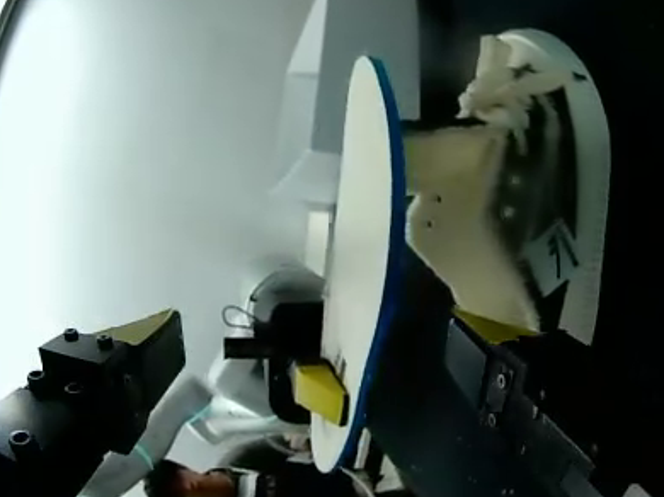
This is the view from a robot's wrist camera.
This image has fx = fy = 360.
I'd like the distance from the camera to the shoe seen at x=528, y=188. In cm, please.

17.0

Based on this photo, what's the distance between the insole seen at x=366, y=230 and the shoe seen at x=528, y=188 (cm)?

9.3

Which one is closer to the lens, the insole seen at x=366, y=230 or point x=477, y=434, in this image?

insole seen at x=366, y=230

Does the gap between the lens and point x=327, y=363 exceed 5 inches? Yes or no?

yes

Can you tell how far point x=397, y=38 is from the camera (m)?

0.426

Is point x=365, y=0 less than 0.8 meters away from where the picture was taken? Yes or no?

yes

